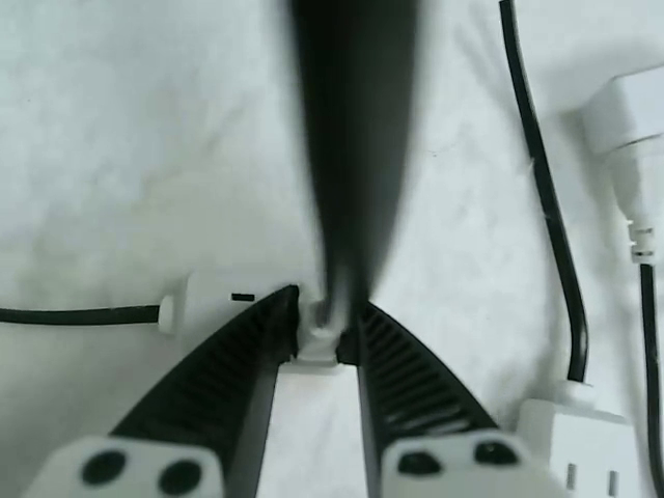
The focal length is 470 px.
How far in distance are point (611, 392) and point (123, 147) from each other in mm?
182

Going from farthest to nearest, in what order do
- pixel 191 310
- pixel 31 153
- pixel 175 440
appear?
pixel 31 153 → pixel 191 310 → pixel 175 440

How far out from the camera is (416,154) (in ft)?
0.533

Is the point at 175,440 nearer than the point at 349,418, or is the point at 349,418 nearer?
the point at 175,440

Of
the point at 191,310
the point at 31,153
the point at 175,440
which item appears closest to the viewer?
the point at 175,440

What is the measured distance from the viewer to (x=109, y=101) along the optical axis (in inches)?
6.52

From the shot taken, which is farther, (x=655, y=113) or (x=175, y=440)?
(x=655, y=113)

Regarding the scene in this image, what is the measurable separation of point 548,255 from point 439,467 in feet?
0.350

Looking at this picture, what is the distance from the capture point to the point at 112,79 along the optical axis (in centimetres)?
16.7

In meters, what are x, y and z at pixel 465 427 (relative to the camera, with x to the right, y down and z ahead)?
(0.025, 0.033, 0.085)

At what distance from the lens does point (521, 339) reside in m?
0.156

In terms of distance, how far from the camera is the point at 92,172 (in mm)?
161

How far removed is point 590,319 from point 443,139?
0.254 feet

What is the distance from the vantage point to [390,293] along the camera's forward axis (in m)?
0.157

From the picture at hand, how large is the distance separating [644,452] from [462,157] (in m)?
0.112

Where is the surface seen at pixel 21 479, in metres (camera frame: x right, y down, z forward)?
(-0.094, 0.073, 0.144)

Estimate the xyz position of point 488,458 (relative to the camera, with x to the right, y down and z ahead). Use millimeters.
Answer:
(26, 34, 75)

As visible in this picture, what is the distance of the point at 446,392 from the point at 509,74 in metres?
0.122

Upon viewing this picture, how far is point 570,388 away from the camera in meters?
0.145

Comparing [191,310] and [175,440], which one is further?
[191,310]

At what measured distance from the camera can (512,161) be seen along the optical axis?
16.3cm

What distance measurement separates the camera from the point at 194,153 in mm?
162

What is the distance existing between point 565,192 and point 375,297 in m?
0.075
